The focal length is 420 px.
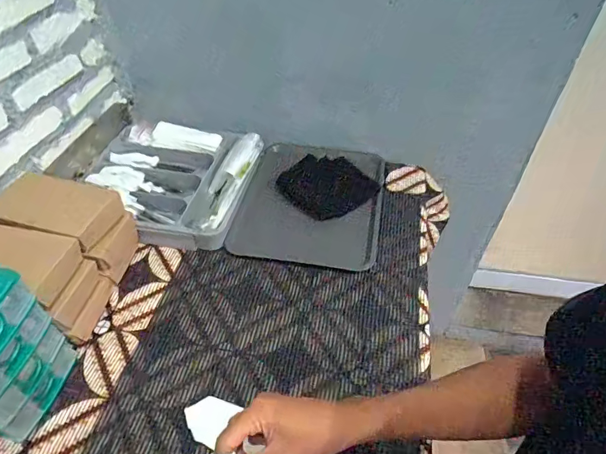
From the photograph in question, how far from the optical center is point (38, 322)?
0.563 metres

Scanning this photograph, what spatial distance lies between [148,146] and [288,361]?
0.621 meters

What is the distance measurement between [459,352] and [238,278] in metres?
1.237

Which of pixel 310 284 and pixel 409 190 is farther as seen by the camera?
pixel 409 190

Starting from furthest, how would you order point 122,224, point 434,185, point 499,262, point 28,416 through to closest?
point 499,262 > point 434,185 > point 122,224 > point 28,416

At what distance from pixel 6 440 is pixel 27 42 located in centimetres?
66.3

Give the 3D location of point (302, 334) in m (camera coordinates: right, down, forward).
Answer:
(0.000, 0.174, 0.669)

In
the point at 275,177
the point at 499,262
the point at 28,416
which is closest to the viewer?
the point at 28,416

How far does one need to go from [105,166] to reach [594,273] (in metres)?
1.749

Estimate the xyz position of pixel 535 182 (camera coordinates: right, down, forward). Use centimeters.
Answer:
(76.2, -14.7, 136.4)

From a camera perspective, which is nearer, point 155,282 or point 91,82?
point 155,282

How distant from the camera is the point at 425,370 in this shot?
2.049 feet

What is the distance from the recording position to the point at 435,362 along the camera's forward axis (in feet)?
5.421

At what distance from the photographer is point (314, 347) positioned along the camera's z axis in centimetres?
65.3

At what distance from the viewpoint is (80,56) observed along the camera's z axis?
0.900m

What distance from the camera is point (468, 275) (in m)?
1.415

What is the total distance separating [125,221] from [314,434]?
0.520 metres

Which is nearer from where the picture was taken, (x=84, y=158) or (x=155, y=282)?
(x=155, y=282)

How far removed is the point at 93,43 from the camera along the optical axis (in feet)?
3.049

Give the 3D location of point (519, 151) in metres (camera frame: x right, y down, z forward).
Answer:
(0.545, -0.189, 1.045)

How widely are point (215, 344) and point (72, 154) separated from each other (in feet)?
1.812

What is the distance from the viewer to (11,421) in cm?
52.5

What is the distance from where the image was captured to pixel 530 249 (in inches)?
62.65
